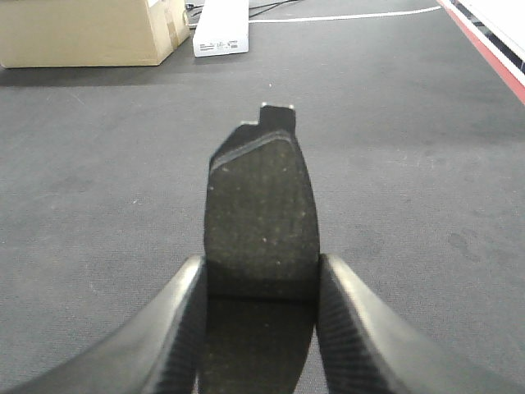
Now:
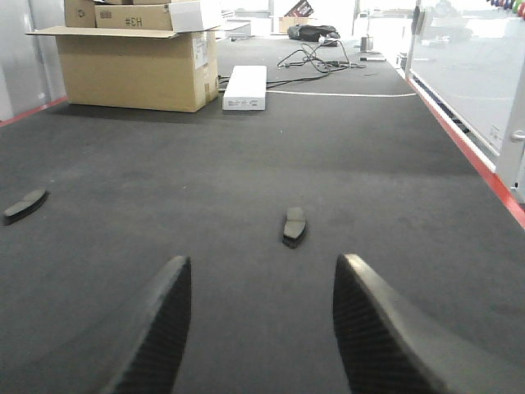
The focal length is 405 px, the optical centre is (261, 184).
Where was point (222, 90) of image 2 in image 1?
[194, 26]
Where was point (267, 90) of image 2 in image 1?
[251, 20]
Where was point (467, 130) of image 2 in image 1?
[519, 62]
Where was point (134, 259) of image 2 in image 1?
[48, 363]
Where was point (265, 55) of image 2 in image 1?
out of view
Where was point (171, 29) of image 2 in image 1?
out of view
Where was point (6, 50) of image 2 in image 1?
out of view
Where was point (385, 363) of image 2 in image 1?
on the gripper
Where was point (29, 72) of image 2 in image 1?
out of view
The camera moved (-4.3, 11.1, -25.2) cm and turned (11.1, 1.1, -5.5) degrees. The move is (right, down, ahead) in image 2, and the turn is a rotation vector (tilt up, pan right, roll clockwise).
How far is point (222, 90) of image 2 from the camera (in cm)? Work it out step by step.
In image 1: (194, 26)
Lens distortion: small
With the camera's turn undone = (194, 26) rotated by (-11.1, -1.1, 5.5) degrees = (201, 105)
Shift in x = 201 - 222 = -21 px
Pixels from centre = 201 - 261 = -60 px
Depth = (focal length · move right - pixels from centre · move ahead) / shift = (405 · (-4.3) - (-60) · (-25.2)) / (-21) = (-1741.5 - 1512) / (-21) = -3253.5 / (-21) = 154.9 cm
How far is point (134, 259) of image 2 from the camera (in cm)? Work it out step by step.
In image 1: (48, 363)
Lens distortion: small
With the camera's turn undone = (48, 363) rotated by (-11.1, -1.1, 5.5) degrees = (-9, 444)
Shift in y = 444 - 259 = 185 px
Pixels from centre = 444 - 184 = 260 px
Depth = (focal length · move down - pixels from centre · move ahead) / shift = (405 · 11.1 - 260 · (-25.2)) / 185 = (4495.5 - (-6552)) / 185 = 11047.5 / 185 = 59.7 cm
